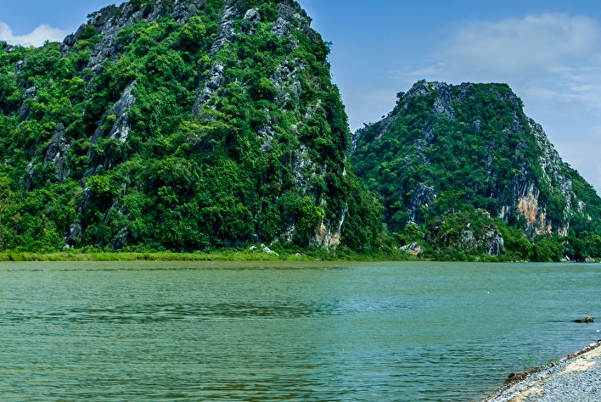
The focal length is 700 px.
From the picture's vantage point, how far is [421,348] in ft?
72.8

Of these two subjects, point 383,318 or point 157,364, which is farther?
point 383,318

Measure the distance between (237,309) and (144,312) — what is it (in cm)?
465

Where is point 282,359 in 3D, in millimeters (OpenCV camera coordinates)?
(-536, 4479, 19809)

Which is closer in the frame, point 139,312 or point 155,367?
point 155,367

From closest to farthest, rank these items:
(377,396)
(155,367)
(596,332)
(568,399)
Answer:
1. (568,399)
2. (377,396)
3. (155,367)
4. (596,332)

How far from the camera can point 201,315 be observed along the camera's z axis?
3169cm

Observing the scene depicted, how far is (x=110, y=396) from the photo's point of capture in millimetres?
14691

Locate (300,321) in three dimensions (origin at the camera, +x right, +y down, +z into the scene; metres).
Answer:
(-0.01, 5.17, 29.91)

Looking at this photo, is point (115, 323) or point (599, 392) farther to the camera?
point (115, 323)

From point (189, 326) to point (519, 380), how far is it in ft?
48.4

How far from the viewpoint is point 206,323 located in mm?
28570

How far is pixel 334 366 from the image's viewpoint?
18.6 meters

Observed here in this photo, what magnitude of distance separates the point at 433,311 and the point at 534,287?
30.2m

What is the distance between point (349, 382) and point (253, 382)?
2.23 meters

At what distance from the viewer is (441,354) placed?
69.5ft

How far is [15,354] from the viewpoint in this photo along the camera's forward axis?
20022 mm

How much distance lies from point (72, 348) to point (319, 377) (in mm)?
8607

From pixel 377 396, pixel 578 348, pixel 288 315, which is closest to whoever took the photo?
pixel 377 396

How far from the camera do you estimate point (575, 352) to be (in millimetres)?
21444

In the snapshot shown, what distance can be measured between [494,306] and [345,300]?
28.1 ft

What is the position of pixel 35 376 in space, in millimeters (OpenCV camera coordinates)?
(-6464, 4273, 16786)

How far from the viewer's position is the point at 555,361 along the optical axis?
60.0 ft
